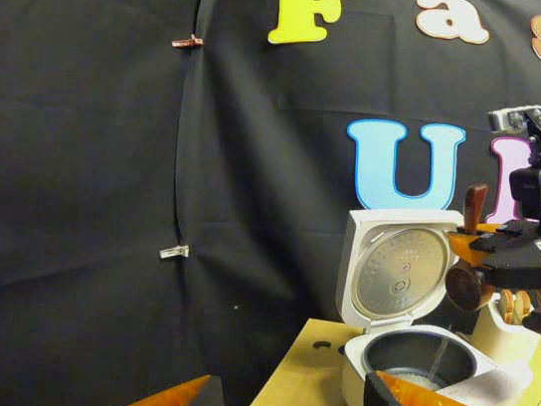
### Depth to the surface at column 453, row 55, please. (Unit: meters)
0.719 m, roughly.

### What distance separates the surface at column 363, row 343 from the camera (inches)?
19.6 in.

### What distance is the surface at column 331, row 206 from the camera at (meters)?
Estimated at 0.872 m.

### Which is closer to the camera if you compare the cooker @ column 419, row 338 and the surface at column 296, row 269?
The nearer one is the cooker @ column 419, row 338.

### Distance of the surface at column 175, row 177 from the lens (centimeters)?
Depth: 90.5 cm.

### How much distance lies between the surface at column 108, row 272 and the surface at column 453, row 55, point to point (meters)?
approx 1.133 m

